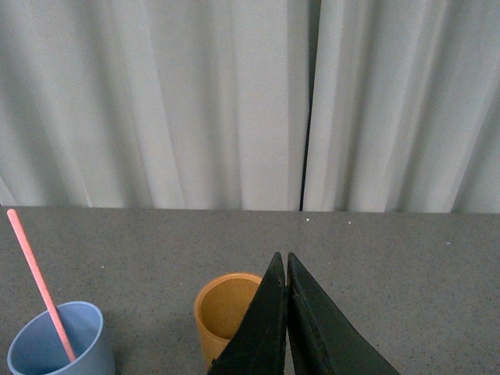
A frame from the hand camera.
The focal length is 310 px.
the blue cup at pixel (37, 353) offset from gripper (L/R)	left by 21.9 centimeters
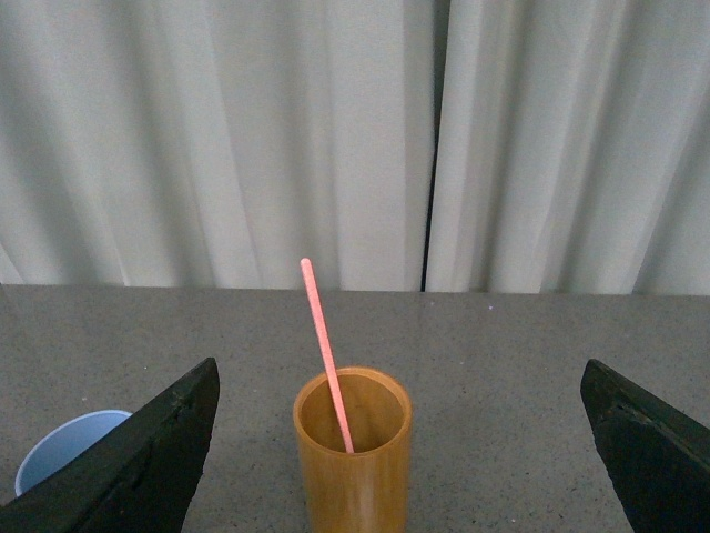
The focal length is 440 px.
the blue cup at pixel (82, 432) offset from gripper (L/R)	left by 21.1 centimeters
